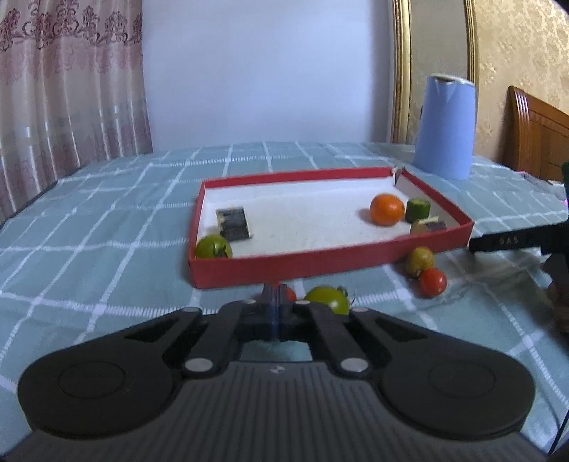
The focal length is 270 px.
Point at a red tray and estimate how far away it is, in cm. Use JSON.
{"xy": [331, 256], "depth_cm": 22.3}
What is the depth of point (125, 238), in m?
0.29
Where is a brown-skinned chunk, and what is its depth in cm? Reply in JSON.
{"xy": [429, 225], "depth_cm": 24.9}
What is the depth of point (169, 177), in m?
0.48
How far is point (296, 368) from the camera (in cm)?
6.0
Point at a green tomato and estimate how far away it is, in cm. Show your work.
Pixel: (213, 247)
Edge pixels: (195, 247), (230, 245)
Apparent span = sqrt((230 - 195)**2 + (247 - 245)**2) = 35 px
Physical span ~ 3.1 cm
Depth = focal length * physical span / apparent span = 270 * 3.1 / 35 = 23.9 cm
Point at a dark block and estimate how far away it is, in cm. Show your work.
Pixel: (233, 222)
Edge pixels: (230, 208), (236, 241)
Apparent span = sqrt((236 - 230)**2 + (241 - 208)**2) = 34 px
Physical span ~ 3.6 cm
Depth = focal length * physical span / apparent span = 270 * 3.6 / 34 = 28.6 cm
